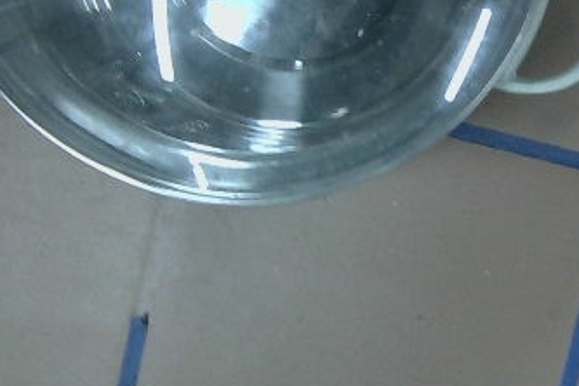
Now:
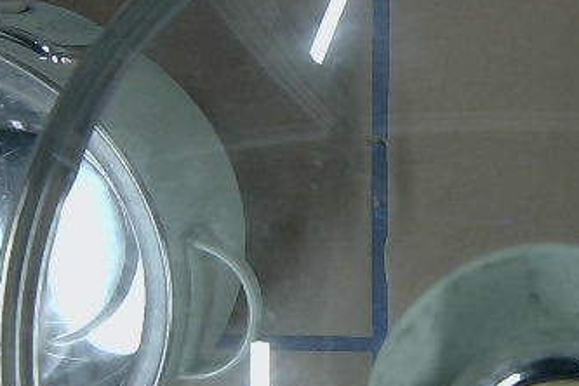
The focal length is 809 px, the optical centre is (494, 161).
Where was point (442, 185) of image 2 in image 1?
out of view
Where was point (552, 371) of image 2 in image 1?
moved
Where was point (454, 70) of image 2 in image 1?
out of view
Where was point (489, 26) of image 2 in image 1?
out of view
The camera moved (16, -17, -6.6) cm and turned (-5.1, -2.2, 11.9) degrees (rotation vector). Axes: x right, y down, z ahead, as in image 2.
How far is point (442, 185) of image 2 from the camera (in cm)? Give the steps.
Same point in image 1: out of view, so can't triangulate
Depth ≈ 50.2 cm
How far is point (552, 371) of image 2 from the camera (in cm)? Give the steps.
Same point in image 1: it moved, so can't triangulate
Depth ≈ 12.7 cm
